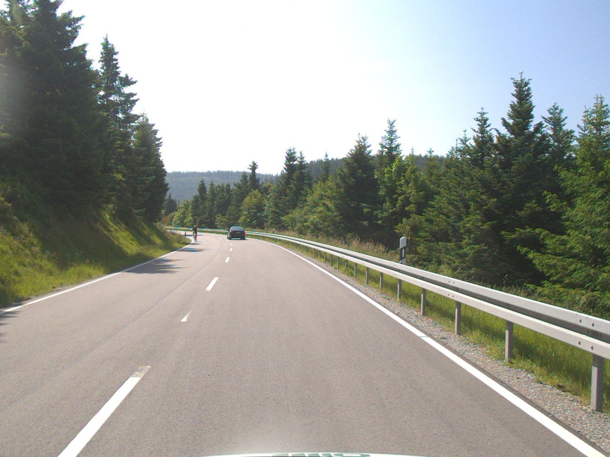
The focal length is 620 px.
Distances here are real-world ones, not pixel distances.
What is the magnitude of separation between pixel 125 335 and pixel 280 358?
2.72m

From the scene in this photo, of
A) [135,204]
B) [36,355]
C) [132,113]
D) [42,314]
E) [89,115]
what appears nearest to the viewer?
[36,355]

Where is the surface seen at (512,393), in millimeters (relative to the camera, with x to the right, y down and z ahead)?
(1932, 1469, 5811)

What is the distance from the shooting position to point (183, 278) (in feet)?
60.1

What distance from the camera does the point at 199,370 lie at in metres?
6.64

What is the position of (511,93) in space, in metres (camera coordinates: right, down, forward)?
(9.31, -5.79, 27.99)

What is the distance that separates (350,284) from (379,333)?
7542mm

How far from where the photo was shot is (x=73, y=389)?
5814 millimetres

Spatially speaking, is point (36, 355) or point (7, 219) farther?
point (7, 219)

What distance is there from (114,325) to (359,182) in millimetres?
42414

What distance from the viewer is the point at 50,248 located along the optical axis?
2356 cm

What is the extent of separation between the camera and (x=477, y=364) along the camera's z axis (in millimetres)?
7059

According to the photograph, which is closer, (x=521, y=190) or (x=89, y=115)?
(x=521, y=190)

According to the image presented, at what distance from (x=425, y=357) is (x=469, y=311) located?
2901 millimetres

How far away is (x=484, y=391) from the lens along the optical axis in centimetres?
584

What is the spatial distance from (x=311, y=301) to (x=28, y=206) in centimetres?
1809

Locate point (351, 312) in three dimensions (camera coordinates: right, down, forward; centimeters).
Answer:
(85, 147, 1127)

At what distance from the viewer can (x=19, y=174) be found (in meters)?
27.5

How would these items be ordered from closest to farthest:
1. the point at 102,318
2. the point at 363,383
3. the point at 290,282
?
the point at 363,383 → the point at 102,318 → the point at 290,282

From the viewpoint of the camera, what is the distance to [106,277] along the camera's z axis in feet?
63.7

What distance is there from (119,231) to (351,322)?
31.7 m

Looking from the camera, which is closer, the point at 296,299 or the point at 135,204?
the point at 296,299

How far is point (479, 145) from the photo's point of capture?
3455 cm
